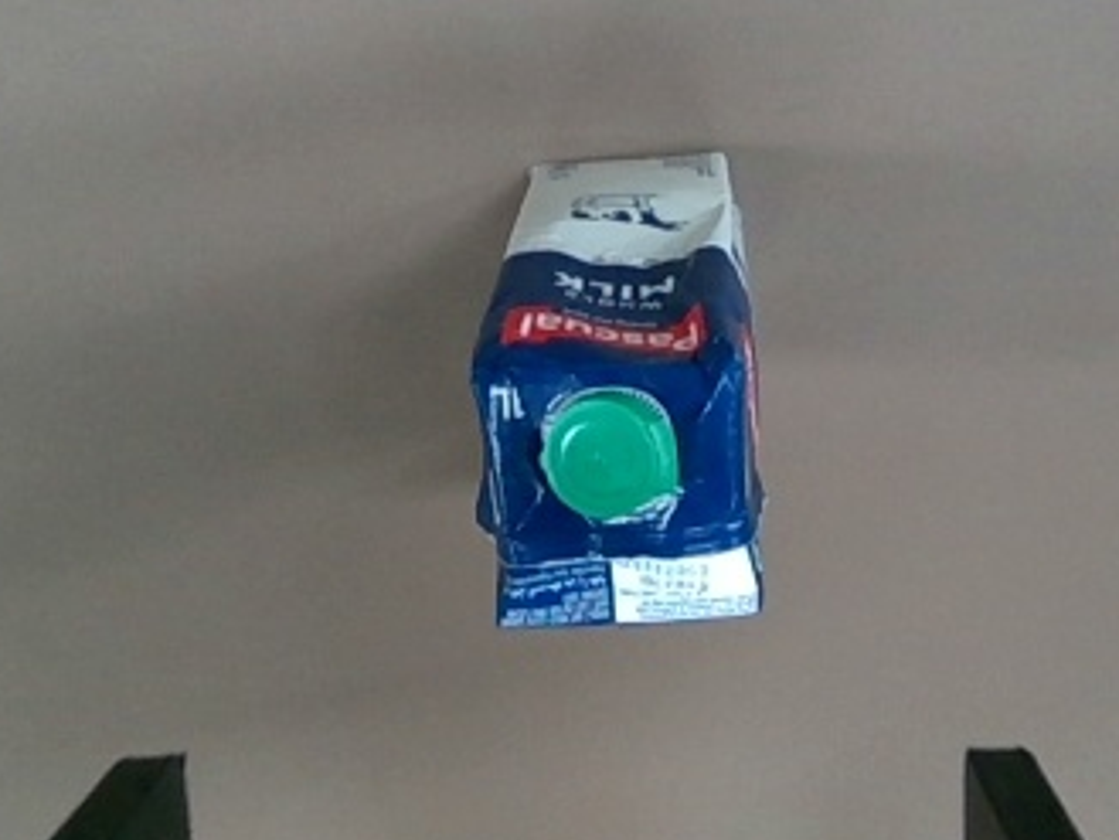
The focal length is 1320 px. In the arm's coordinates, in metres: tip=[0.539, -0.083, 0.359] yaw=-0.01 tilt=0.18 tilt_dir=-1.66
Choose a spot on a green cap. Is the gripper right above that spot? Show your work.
Green cap: at (607, 443)
Where the gripper would land: (632, 248)
Error right in the image ≈ -0.004 m
Error up in the image ≈ -0.023 m
Image right, in the arm's axes = (cos(yaw), sin(yaw)) = (cos(-0.01), sin(-0.01)) = (1.000, -0.010)
Image up, in the arm's axes = (-sin(yaw), cos(yaw)) = (0.010, 1.000)
Move = error right × image right + error up × image up = -0.004 × (1.000, -0.010) + (-0.023) × (0.010, 1.000) = (-0.004, -0.023) m
New position = tip + move = (0.539, -0.083) + (-0.004, -0.023) = (0.535, -0.106) m
Length of the move = √((-0.004)² + (-0.023)²) = 0.023 m
Lined up (within 0.02 m)? 0.023 ≥ 0.02, so no
